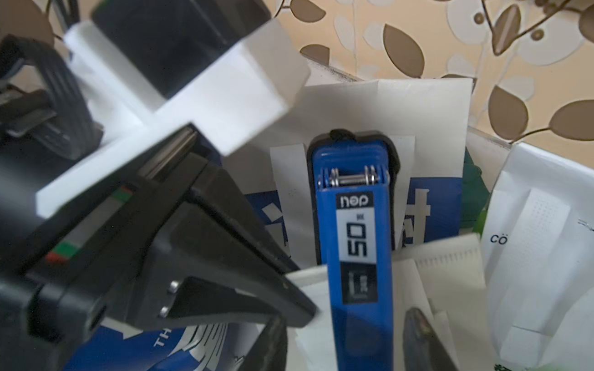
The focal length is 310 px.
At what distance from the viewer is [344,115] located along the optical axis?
0.252 meters

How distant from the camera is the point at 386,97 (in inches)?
9.41

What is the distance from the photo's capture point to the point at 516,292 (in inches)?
8.59

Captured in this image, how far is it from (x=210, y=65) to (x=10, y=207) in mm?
94

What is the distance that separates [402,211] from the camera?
0.260 metres

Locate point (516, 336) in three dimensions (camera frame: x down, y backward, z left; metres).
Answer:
(0.115, -0.236, -0.179)

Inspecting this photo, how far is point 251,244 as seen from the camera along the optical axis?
160 mm

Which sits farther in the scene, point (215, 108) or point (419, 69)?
point (419, 69)

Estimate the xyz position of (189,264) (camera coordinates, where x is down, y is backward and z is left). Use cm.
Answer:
(3.0, -13.8, 4.3)

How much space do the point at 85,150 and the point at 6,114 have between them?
3.9cm

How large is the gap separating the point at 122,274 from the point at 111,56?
69 millimetres

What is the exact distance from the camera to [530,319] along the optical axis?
0.227m

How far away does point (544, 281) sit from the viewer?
207mm

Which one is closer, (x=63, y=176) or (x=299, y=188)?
(x=63, y=176)

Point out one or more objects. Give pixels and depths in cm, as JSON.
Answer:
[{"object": "blue stapler", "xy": [360, 250], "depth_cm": 10.3}]

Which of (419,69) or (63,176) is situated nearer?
(63,176)

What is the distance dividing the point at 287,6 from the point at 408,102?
602 mm

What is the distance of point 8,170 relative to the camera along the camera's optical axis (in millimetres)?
130
